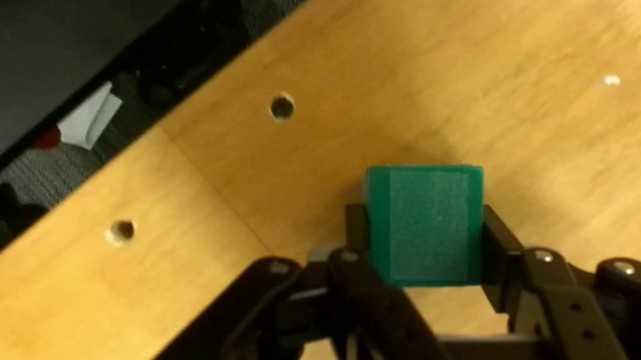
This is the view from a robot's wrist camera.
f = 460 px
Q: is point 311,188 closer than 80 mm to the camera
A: No.
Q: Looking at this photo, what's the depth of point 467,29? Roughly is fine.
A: The depth is 177 mm.
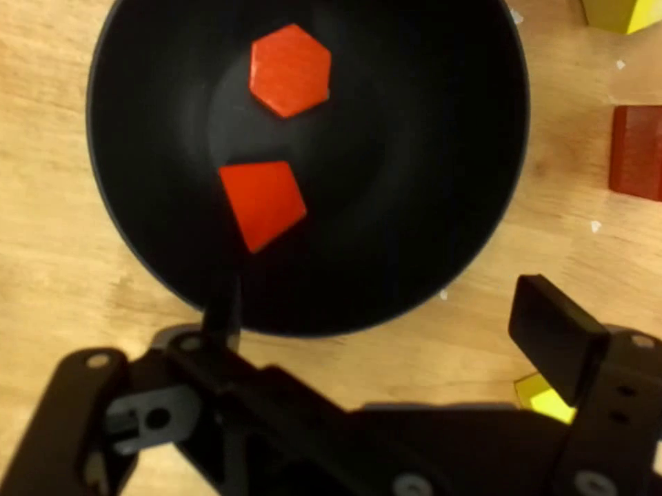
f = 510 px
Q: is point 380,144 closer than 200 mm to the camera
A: No.
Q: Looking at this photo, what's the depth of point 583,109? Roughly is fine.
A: The depth is 280 mm.
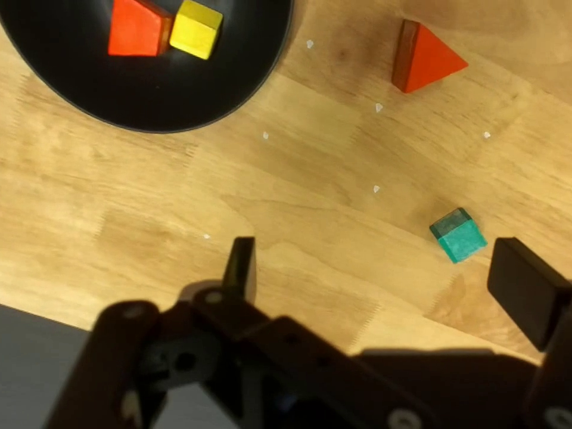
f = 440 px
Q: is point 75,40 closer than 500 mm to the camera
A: Yes.
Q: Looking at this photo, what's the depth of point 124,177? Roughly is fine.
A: The depth is 371 mm.
